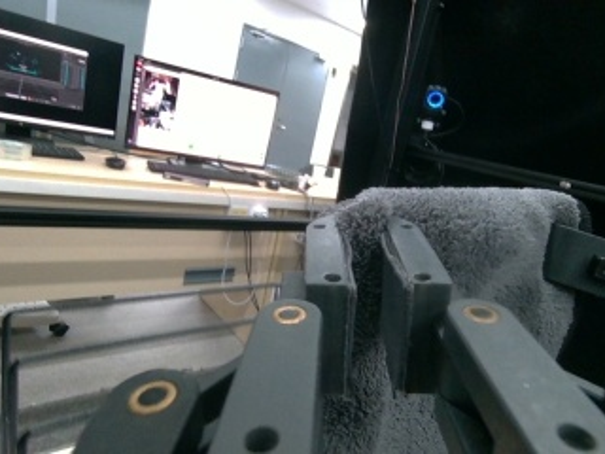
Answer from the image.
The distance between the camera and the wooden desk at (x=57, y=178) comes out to 1.23 meters.
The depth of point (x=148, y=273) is 1.52 meters.
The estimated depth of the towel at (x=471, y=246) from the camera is 0.15 meters.
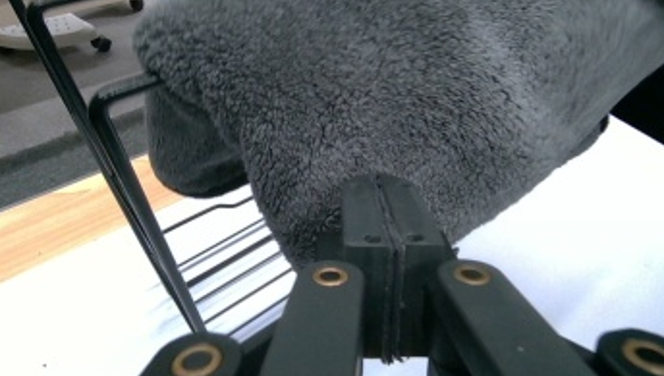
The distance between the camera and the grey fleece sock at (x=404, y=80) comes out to 0.13 meters.
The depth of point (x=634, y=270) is 0.39 meters.
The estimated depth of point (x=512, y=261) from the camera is 0.39 meters.
